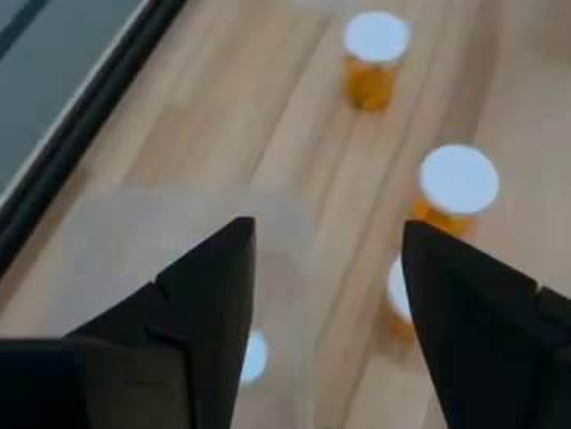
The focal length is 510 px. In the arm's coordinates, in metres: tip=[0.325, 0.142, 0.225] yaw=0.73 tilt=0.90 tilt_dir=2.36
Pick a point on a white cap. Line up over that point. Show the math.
White cap: pixel (458, 177)
Where the gripper would land: (341, 393)
Error right in the picture ≈ 0.073 m
Error up in the picture ≈ 0.107 m
Picture right, in the arm's axes = (cos(yaw), sin(yaw)) = (cos(0.73), sin(0.73)) = (0.745, 0.667)
Picture up, in the arm's axes = (-sin(yaw), cos(yaw)) = (-0.667, 0.745)
Move = error right × picture right + error up × picture up = 0.073 × (0.745, 0.667) + 0.107 × (-0.667, 0.745) = (-0.017, 0.128) m
Target = tip + move = (0.325, 0.142) + (-0.017, 0.128) = (0.308, 0.270) m
Distance to move = √((-0.017)² + 0.128²) = 0.129 m
Lined up before the move (within 0.02 m)? 0.129 ≥ 0.02, so no
